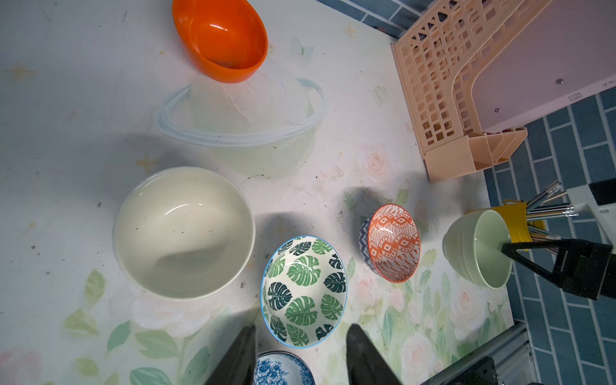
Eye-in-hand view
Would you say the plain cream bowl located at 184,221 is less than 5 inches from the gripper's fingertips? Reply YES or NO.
NO
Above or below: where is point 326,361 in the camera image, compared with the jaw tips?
In the camera image, point 326,361 is below the jaw tips.
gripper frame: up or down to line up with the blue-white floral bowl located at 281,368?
Go down.
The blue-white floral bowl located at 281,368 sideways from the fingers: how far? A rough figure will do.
1 inch to the left, more or less.
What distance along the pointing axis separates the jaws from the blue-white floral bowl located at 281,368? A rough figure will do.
Looks like 4 inches.
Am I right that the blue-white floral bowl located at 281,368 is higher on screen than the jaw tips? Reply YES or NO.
NO.
